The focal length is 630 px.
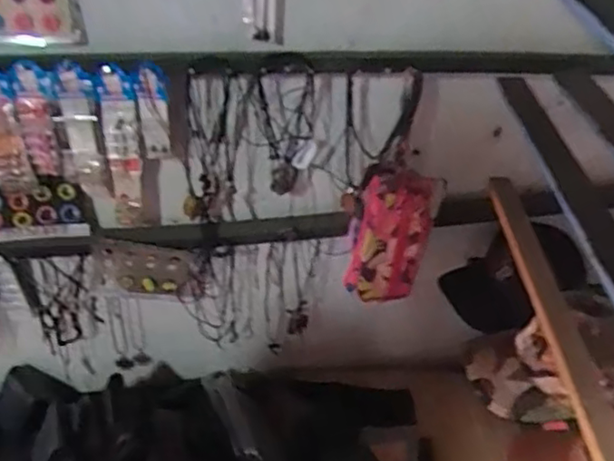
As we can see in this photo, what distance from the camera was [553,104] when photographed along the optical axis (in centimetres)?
93.5

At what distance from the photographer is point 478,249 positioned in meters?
1.061

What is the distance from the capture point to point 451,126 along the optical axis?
0.930 metres

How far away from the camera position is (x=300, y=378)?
1187mm

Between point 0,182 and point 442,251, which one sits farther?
point 442,251

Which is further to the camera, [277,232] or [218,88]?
[277,232]

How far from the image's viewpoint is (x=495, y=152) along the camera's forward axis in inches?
38.41

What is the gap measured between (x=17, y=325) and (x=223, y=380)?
0.347m

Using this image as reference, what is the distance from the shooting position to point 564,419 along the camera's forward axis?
82.0 cm

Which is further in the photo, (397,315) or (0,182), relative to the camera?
(397,315)

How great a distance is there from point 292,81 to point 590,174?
52.4cm

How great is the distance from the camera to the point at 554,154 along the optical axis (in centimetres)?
100.5

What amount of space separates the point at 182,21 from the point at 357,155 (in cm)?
31.0

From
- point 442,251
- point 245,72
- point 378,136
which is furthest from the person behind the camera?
point 442,251

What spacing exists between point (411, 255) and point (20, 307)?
613 millimetres

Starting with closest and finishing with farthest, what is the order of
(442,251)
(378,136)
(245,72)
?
1. (245,72)
2. (378,136)
3. (442,251)

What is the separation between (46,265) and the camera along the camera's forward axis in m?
0.959

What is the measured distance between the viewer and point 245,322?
1.154 m

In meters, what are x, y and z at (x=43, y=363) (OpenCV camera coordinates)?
(-0.451, 0.227, 1.075)

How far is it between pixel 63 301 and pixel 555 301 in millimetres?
741

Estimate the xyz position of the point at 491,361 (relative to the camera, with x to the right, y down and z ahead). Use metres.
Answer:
(0.255, 0.182, 0.872)

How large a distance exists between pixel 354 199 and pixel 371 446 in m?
0.409

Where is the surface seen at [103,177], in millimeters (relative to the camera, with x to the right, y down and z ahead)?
(-282, -74, 871)
